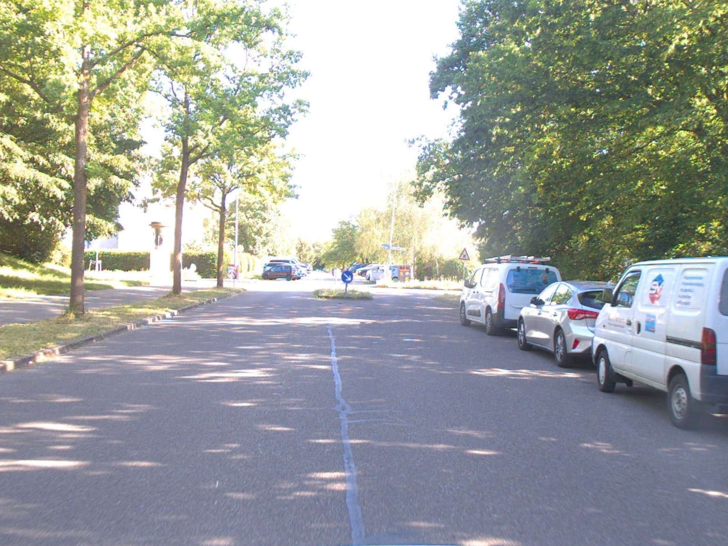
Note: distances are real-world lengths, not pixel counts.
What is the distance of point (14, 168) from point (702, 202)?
66.5 feet

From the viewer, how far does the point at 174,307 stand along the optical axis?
25440 mm

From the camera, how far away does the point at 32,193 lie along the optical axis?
85.6 feet

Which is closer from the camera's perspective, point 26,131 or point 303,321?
point 303,321

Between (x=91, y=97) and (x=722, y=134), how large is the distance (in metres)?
14.3

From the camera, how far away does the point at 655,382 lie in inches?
347

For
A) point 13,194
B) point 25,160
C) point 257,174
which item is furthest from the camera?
point 257,174

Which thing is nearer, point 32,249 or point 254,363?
point 254,363

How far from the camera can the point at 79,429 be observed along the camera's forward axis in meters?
7.42

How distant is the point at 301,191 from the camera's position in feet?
142

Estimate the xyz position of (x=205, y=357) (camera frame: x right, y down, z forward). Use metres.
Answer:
(-2.73, 1.38, 13.11)

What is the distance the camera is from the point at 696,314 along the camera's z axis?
7.80 m

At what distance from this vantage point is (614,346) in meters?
10.0

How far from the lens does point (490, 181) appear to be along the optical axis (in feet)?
94.1

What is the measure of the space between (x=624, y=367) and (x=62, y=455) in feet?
22.3

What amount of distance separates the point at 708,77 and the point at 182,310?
17416 millimetres

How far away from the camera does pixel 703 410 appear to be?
7682mm

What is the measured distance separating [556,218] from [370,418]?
671 inches

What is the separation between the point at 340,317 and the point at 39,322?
858cm

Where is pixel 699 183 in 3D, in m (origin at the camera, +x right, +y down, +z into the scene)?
(6.52, -1.66, 14.56)

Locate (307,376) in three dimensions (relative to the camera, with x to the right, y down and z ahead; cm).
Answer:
(-81, 141, 1085)

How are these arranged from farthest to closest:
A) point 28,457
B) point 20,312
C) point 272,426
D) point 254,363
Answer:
point 20,312
point 254,363
point 272,426
point 28,457

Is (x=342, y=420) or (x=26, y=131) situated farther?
(x=26, y=131)
